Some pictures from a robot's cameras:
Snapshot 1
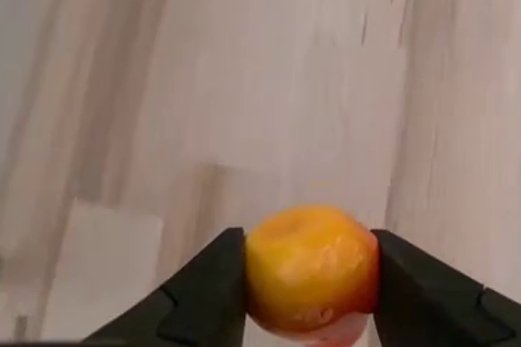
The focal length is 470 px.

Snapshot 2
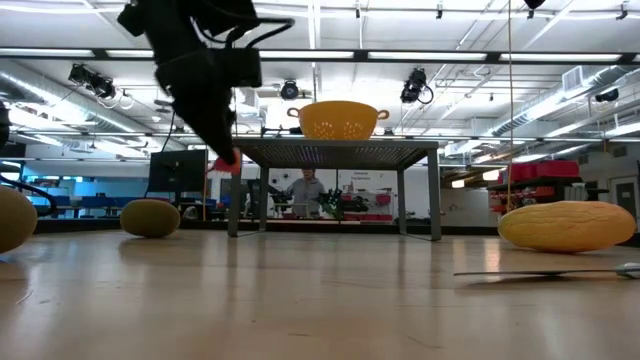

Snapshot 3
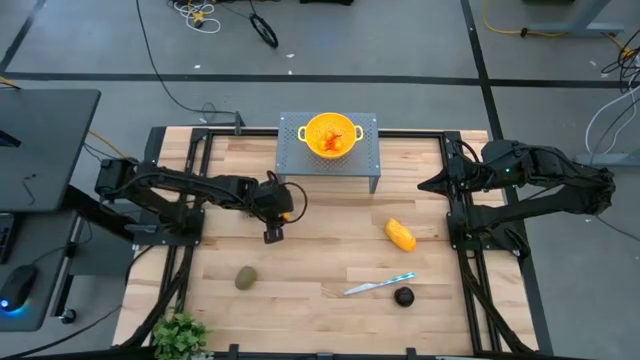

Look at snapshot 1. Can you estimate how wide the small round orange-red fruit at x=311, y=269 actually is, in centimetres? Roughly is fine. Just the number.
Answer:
3
